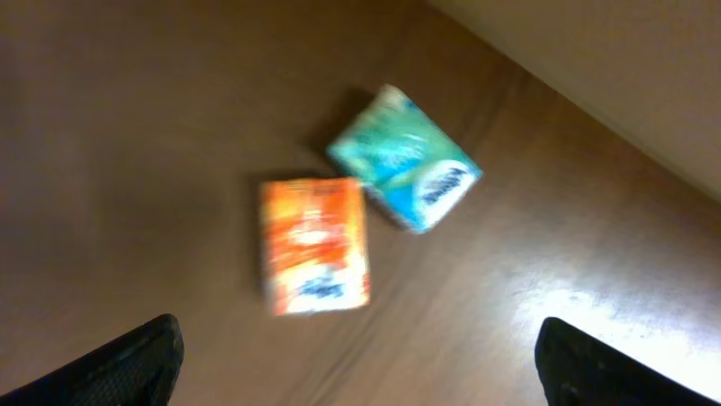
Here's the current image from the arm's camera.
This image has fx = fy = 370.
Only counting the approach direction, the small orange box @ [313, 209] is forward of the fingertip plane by 112mm.
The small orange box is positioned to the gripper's left.
